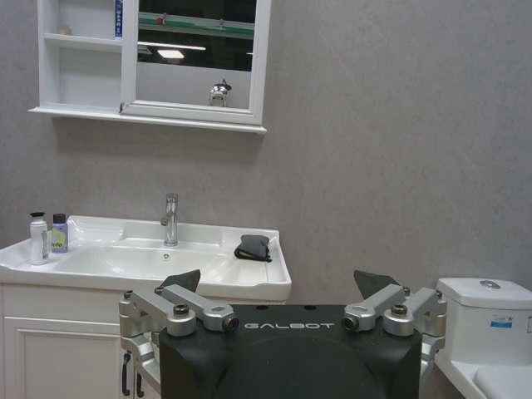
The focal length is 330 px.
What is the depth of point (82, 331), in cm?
83.6
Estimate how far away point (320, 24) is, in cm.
116.6
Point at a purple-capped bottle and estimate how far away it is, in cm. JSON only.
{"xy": [58, 233], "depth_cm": 99.5}
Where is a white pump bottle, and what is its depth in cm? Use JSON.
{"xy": [38, 238], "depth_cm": 89.6}
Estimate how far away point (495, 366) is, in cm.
114.7
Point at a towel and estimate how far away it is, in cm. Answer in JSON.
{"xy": [253, 246], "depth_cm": 112.4}
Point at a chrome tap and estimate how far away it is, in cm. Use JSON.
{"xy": [170, 218], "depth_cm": 116.6}
